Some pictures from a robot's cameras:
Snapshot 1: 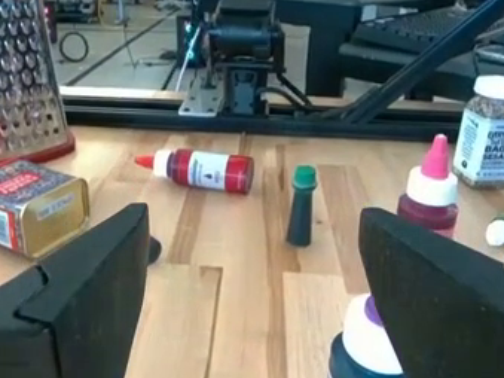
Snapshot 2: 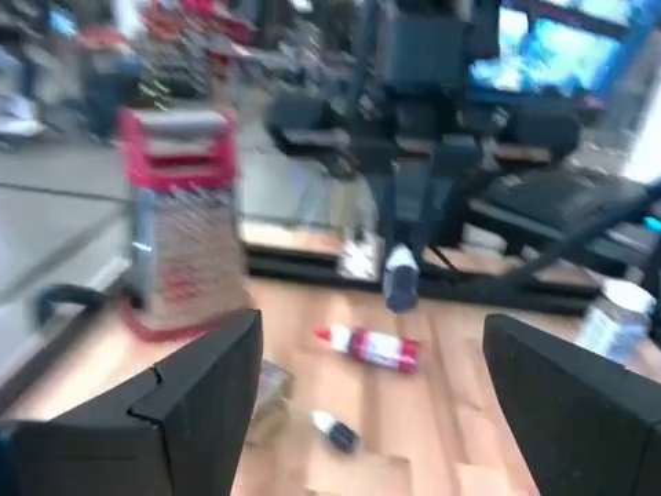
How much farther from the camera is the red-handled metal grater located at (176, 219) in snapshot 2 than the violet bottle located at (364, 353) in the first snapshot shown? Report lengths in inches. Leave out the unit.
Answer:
11.8
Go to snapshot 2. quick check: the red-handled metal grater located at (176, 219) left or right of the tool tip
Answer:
left
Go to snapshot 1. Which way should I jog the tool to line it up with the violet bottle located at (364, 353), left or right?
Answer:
right
